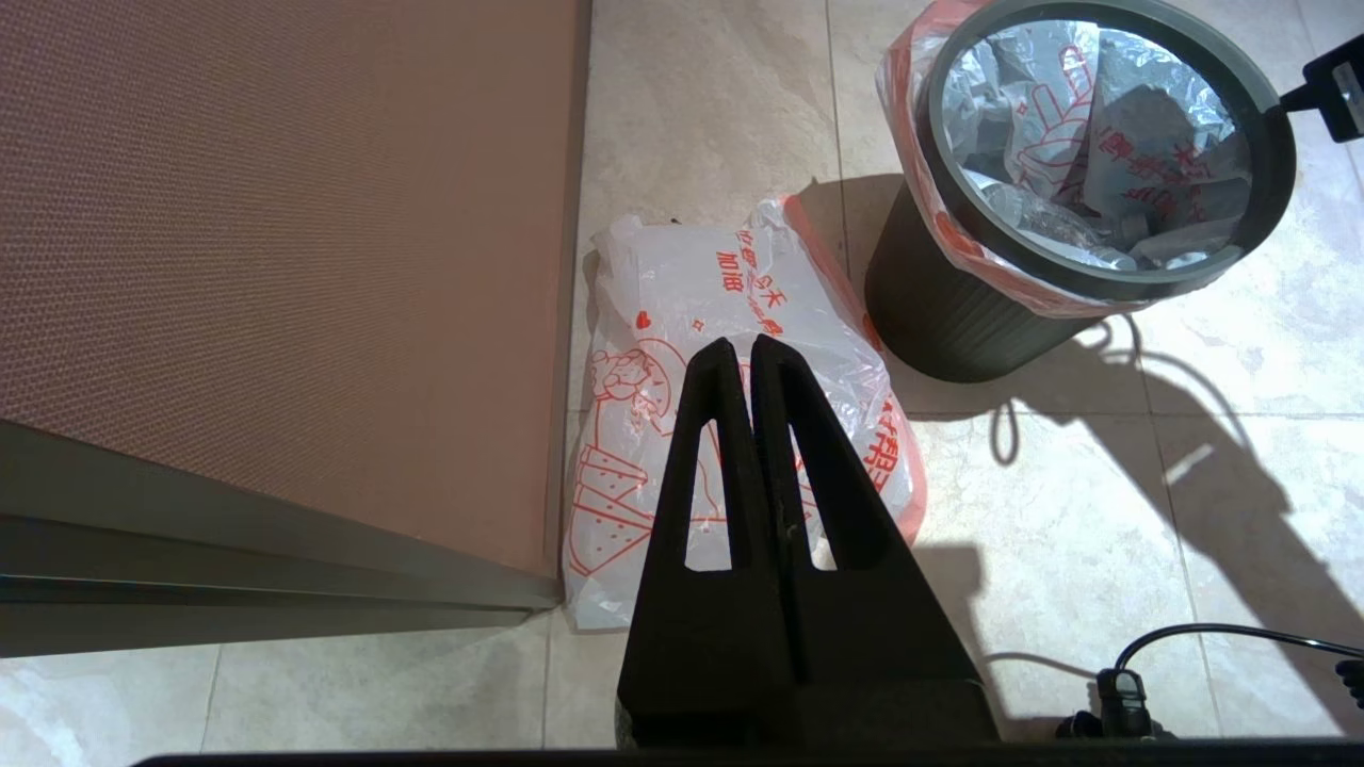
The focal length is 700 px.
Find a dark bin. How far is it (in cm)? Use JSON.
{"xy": [954, 326], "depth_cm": 59.6}
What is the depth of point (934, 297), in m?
0.59
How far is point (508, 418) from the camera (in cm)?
52.2
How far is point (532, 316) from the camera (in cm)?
60.3
